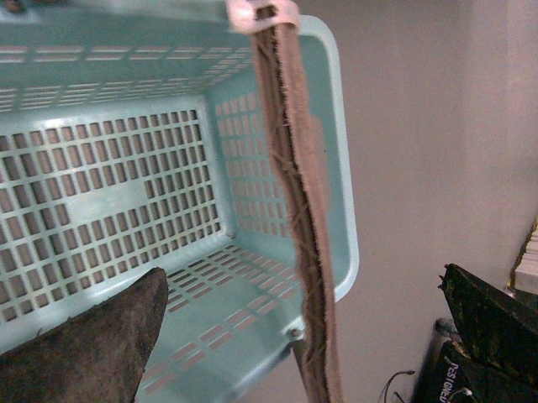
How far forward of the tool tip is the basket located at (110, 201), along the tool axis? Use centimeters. 24.9
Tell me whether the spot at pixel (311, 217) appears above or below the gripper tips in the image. Above
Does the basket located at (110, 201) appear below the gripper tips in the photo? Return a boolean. False
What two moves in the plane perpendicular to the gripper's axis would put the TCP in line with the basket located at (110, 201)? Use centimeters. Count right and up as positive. (-18.5, -11.3)
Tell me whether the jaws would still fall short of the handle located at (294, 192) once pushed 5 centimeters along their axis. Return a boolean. False
